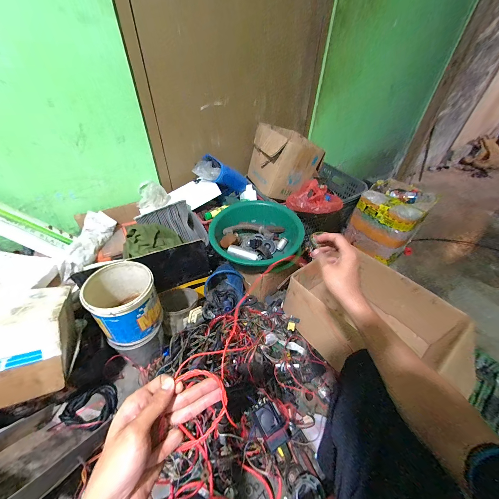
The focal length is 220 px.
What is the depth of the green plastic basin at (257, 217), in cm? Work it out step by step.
Opposite edges: (208, 235), (304, 235)
Physical size ≈ 41.2 cm
Size in the image = 304 − 208 = 96 px
Distance from the camera = focal length × physical size ÷ size in the image = 220 × 41.2 ÷ 96 = 94.4 cm
